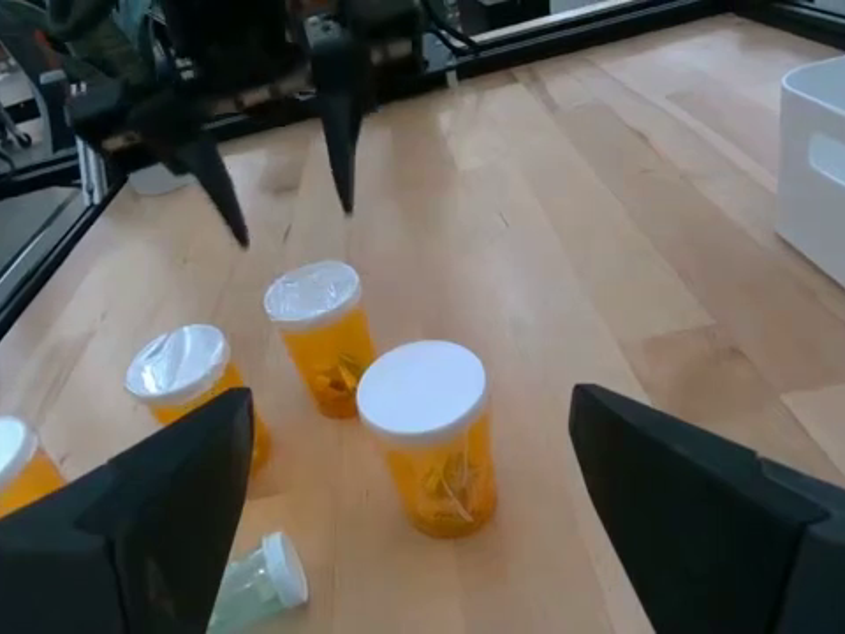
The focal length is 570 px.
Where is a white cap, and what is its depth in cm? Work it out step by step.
Location: (423, 386)
Opposite edges: (358, 392), (486, 392)
Size in the image = 486 − 358 = 128 px
Actual size ≈ 4.5 cm
Depth = focal length × actual size ÷ size in the image = 570 × 4.5 ÷ 128 = 20.0 cm
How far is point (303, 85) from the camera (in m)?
0.29
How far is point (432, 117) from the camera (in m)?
0.59
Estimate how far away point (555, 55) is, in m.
0.66
